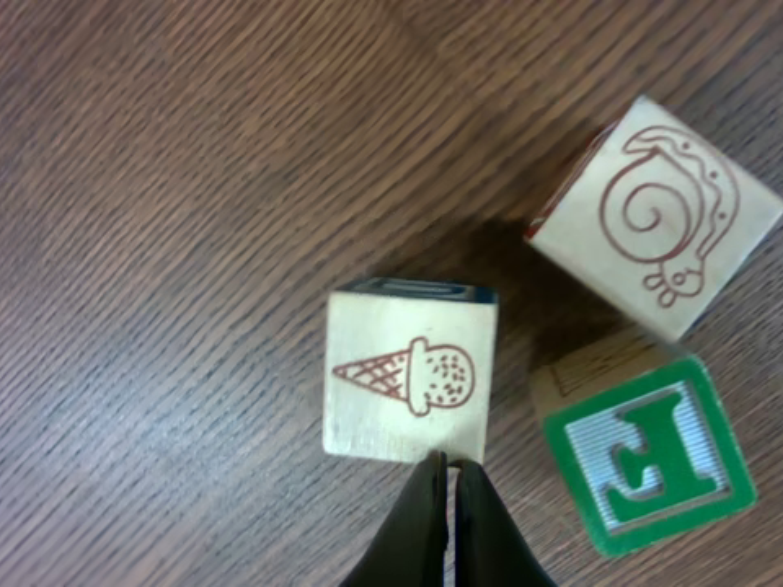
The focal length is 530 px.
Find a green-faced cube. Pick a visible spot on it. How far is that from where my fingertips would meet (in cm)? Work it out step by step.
Where the fingertips would meet: at (449, 486), depth ≈ 9.5 cm
Green-faced cube: at (641, 441), depth ≈ 9.2 cm
Ahead = object depth - fingertip depth = 9.2 - 9.5 = -0.3 cm
Right of the fingertips ≈ 3.3 cm
Down from the fingertips ≈ -0.9 cm
Straight-line distance = √(ahead² + right² + down²) = √((-0.3)² + 3.3² + (-0.9)²) = 3.4 cm
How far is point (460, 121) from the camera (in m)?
0.116
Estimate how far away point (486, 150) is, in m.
0.116
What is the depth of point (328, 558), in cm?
13.2
